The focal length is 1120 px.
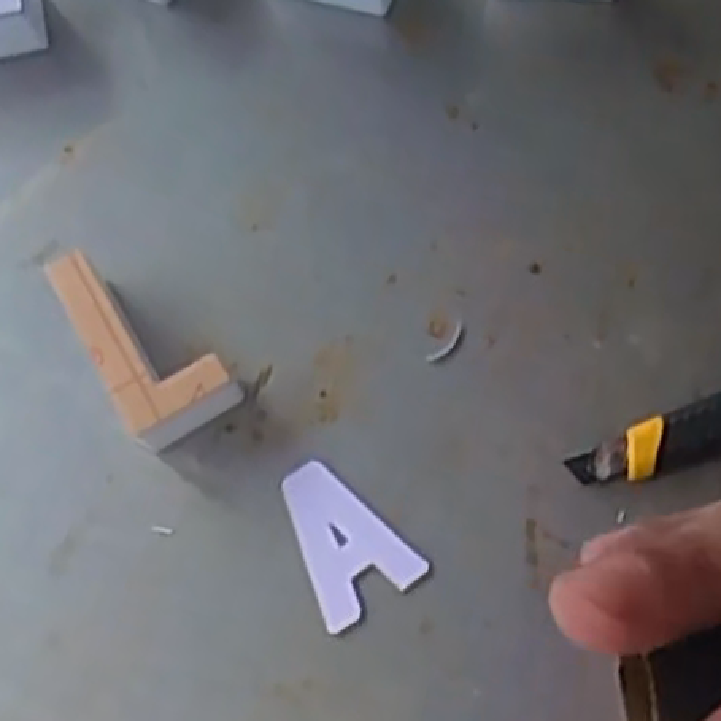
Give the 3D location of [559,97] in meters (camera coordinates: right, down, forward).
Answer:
(0.124, -0.164, 0.679)

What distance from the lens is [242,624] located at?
0.608 meters

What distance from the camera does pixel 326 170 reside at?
0.682 meters

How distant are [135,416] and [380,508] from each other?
0.443 ft

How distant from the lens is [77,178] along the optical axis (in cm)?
70.2

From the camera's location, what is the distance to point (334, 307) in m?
0.655

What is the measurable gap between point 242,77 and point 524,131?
0.183 m

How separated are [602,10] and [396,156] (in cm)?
17.3

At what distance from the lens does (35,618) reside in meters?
0.624

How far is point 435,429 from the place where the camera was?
0.625 meters

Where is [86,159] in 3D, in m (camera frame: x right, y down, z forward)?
(-0.165, -0.125, 0.707)

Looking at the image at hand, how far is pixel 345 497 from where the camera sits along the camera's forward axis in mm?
619

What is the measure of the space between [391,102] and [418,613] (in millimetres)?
304

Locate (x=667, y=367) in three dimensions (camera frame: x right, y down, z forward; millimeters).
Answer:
(174, 5, 624)

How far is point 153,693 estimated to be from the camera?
1.978 feet

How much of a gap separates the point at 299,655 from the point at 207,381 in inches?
5.72

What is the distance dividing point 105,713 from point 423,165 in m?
0.336

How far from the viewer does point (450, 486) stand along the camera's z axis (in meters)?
0.616
